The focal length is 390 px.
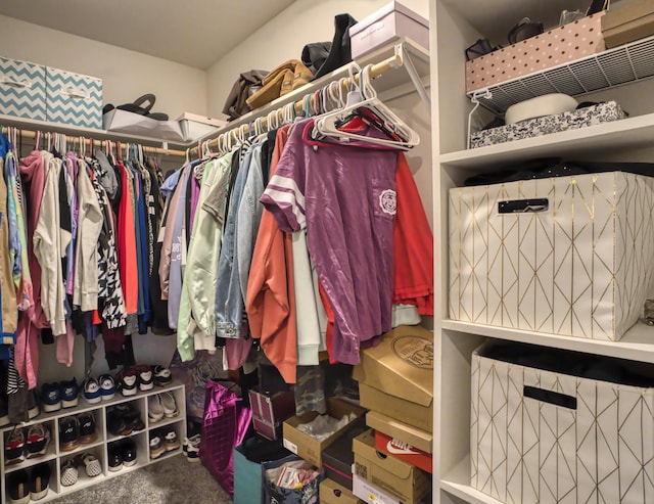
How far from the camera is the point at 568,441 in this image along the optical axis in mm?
753

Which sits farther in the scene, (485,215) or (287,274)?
(287,274)

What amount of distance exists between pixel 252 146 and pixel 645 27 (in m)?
1.05

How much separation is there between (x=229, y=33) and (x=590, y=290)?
2.41 meters

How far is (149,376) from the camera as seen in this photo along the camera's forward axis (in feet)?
7.47

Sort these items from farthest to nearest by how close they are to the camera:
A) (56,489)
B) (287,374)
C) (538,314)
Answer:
(56,489)
(287,374)
(538,314)

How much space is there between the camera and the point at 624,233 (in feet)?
2.38

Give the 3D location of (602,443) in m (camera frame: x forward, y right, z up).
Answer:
(0.72, 0.50, -0.35)

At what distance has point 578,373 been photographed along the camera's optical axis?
80 centimetres

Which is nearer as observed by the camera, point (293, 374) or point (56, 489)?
point (293, 374)

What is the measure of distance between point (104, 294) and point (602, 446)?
1.83 meters

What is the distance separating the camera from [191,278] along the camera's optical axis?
1.39 m

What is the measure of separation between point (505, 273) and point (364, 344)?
491 mm

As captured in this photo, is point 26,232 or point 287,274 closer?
point 287,274

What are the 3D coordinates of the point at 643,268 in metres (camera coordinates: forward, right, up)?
(0.82, 0.66, -0.03)

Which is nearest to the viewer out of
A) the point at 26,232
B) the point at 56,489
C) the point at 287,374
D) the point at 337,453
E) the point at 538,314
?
the point at 538,314

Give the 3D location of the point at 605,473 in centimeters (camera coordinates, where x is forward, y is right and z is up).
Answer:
(72, 51, -40)

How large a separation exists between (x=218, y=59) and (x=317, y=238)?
2198 millimetres

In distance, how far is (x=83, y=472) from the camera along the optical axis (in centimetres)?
211

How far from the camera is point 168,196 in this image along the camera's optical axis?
181 cm

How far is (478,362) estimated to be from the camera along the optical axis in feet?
2.88

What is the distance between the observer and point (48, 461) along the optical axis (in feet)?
6.72

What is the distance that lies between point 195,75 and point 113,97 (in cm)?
61
